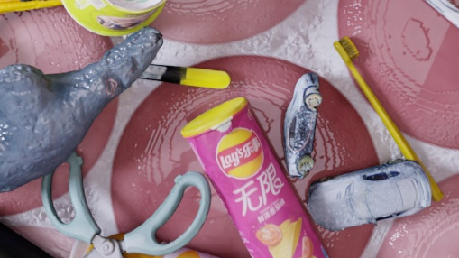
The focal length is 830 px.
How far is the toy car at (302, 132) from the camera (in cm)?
80.9
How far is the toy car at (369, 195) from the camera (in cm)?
81.6
